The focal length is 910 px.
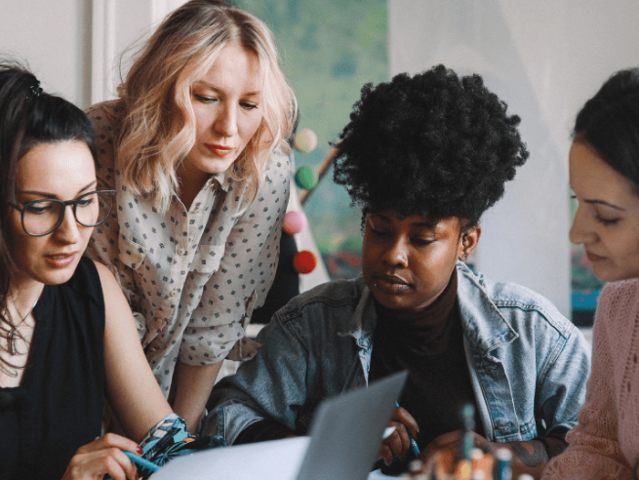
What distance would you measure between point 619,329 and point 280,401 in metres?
0.62

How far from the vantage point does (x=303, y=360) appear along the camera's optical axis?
5.20 ft

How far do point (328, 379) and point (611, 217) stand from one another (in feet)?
2.35

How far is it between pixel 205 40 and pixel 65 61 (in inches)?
33.4

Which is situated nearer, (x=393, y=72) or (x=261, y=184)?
(x=261, y=184)

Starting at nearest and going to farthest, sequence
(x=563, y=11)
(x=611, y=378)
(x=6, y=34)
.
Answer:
(x=611, y=378), (x=6, y=34), (x=563, y=11)

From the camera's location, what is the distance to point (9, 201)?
47.3 inches

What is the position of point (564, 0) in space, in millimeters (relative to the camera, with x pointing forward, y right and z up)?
(3995, 1078, 1052)

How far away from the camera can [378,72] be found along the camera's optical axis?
415 cm

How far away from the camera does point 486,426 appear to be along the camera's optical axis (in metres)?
1.49

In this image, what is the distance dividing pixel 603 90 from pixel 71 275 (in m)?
0.78

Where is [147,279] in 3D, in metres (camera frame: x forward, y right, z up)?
(1.73, -0.32, -0.07)

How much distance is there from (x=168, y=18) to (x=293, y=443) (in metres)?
1.01

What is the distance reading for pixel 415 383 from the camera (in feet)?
5.12

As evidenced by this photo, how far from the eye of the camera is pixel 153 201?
5.50 ft

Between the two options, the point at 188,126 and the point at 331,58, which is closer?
the point at 188,126

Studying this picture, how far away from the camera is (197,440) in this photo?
135 centimetres

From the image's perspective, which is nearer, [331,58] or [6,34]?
[6,34]

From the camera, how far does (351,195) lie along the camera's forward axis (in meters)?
1.68

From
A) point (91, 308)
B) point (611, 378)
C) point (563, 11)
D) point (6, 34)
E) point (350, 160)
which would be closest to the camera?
point (611, 378)

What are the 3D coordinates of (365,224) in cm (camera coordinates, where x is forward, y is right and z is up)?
(156, 8, 3)

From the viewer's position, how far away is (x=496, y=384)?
1.51 m

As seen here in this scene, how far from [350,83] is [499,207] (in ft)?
2.89
